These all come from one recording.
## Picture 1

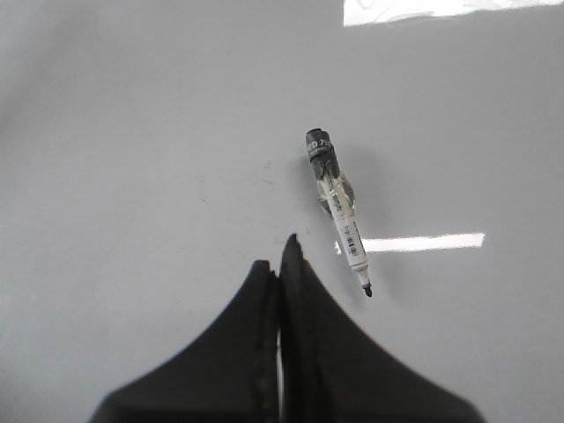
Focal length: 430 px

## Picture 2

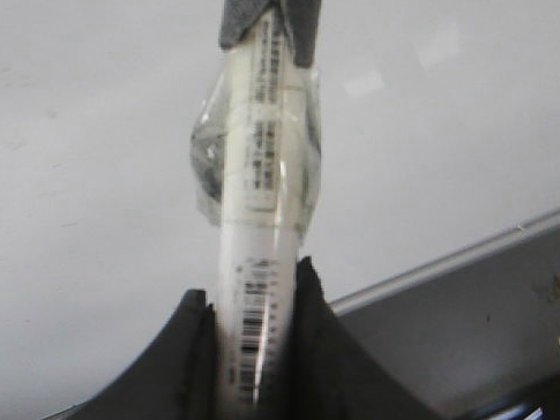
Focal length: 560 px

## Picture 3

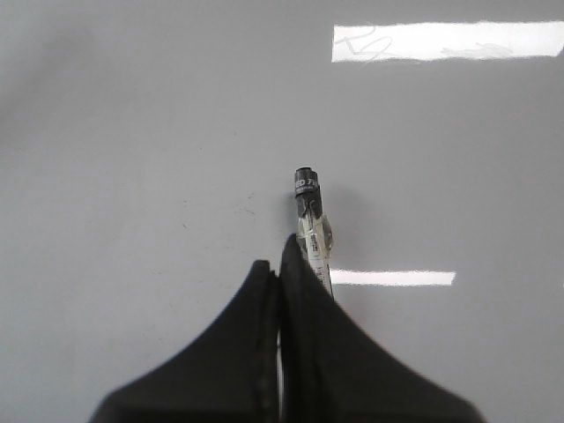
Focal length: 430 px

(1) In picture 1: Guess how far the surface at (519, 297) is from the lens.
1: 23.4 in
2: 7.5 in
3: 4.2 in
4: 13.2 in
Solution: 4
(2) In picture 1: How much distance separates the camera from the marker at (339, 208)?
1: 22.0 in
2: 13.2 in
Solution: 2
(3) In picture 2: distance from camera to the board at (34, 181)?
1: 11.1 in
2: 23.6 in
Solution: 1
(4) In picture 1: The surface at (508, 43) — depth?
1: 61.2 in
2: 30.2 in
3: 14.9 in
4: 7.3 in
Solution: 3
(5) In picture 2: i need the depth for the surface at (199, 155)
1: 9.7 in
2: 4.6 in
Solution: 2
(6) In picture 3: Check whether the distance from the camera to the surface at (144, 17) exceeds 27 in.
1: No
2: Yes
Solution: 1
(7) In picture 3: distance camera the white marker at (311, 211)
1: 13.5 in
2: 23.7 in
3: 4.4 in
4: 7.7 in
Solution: 1
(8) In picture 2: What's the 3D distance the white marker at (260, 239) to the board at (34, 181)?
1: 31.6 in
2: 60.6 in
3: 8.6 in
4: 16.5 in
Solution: 3
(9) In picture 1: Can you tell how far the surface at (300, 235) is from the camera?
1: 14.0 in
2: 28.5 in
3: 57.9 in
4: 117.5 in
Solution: 1
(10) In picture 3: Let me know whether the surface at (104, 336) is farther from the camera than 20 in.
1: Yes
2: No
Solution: 2
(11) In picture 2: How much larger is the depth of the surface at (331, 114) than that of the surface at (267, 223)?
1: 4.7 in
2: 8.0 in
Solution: 2
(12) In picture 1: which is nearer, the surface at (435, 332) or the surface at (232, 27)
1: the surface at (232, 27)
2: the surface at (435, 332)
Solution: 2
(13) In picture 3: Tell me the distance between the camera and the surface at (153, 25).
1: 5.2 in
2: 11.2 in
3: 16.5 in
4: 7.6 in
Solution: 3
